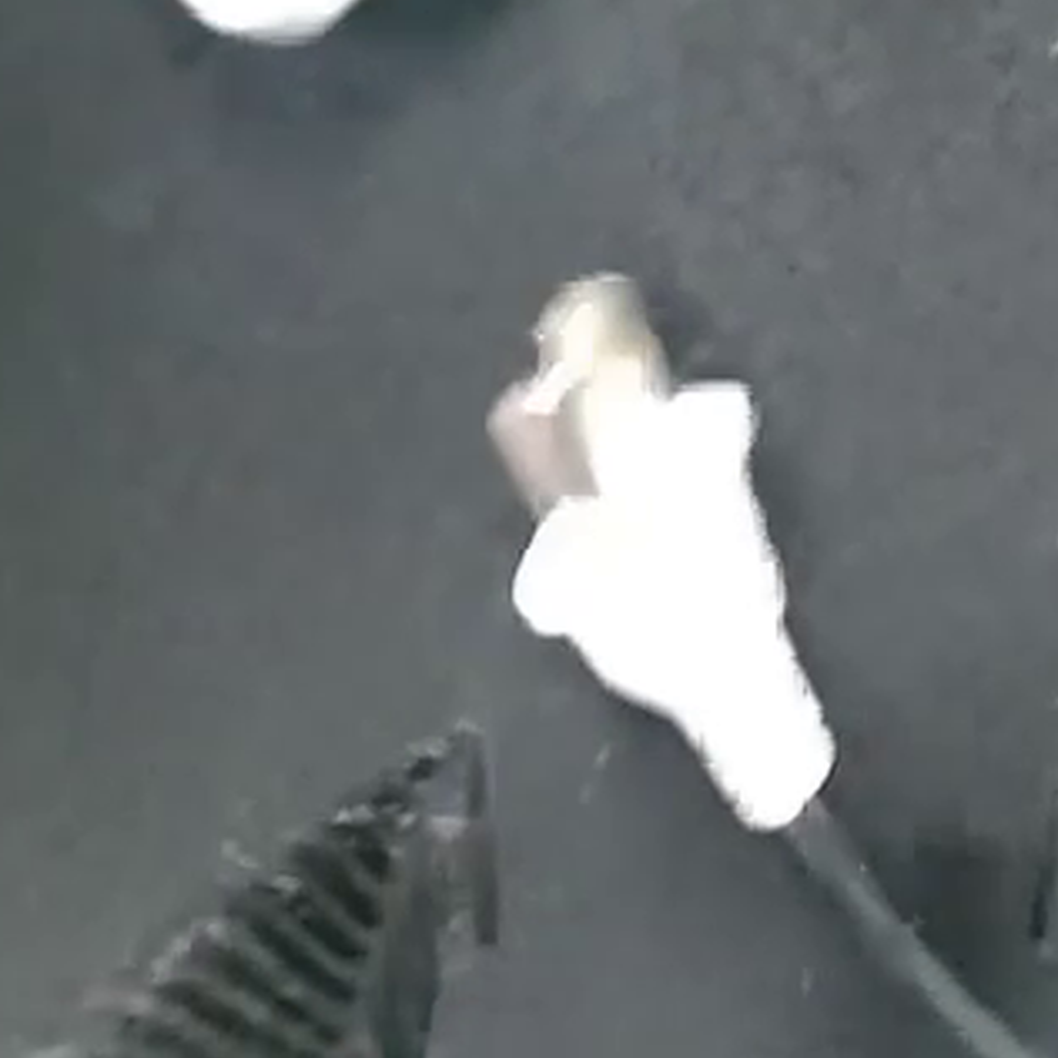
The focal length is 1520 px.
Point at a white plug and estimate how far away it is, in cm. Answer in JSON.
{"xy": [651, 567], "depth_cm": 13.0}
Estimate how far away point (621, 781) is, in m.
0.145
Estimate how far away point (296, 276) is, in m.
0.128
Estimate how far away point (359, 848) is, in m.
0.111
